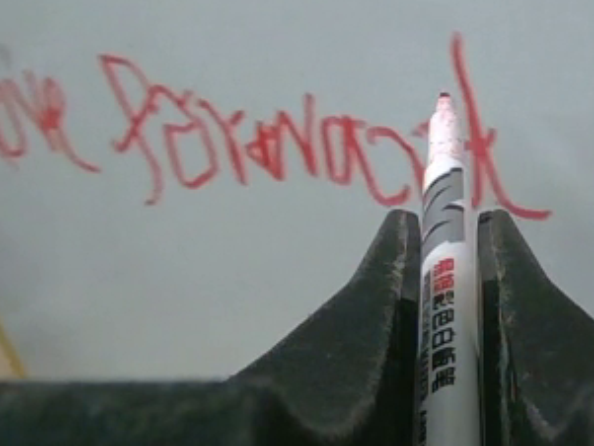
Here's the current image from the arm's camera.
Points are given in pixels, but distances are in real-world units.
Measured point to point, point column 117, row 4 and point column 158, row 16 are 2 cm apart.
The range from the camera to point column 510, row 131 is 25 cm.
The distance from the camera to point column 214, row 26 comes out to 29 cm.
